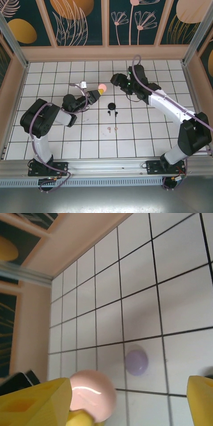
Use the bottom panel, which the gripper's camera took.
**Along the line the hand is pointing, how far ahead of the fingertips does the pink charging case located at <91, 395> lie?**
About 3.4 cm

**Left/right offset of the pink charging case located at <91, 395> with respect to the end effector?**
Left 3.0 cm

